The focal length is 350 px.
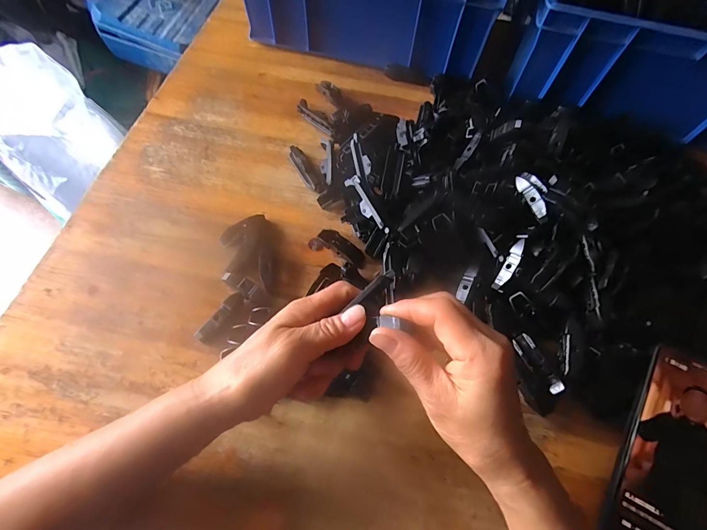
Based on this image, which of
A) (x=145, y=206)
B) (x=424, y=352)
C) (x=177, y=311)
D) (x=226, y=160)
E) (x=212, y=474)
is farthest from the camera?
(x=226, y=160)

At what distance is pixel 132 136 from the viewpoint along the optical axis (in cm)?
42.2

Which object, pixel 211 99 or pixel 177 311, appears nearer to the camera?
pixel 177 311

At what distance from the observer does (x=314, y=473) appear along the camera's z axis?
0.896 ft

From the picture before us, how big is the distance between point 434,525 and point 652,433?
0.185 m

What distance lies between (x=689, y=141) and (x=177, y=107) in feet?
2.147

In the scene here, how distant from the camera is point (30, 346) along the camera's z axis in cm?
31.7

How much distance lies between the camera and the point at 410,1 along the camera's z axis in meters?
0.411

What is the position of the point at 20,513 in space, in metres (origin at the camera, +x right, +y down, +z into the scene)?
(-0.194, 0.145, 0.203)

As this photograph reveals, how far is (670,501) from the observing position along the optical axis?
25.8cm

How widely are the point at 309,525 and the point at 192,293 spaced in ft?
0.713

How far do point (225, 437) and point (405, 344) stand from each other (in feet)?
0.574

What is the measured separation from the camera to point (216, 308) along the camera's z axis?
318 millimetres

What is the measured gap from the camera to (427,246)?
0.343 metres

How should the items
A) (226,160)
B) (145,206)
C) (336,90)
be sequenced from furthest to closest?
1. (336,90)
2. (226,160)
3. (145,206)

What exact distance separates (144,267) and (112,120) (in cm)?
29.0

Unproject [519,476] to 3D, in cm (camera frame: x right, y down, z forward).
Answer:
(9.4, 11.9, 19.7)

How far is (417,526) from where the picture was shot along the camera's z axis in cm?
26.2

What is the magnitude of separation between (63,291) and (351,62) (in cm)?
45.0

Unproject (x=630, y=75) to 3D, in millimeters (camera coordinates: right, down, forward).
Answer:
(316, -216, 400)

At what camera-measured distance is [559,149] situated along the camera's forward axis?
0.353m

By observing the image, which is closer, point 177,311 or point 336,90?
point 177,311
